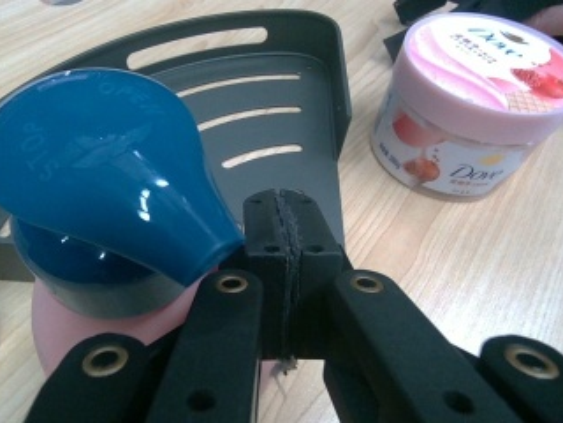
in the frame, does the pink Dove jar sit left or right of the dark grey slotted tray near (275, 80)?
Right.
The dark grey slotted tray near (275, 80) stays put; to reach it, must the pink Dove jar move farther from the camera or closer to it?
Farther.
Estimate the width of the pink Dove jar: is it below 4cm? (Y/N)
N.
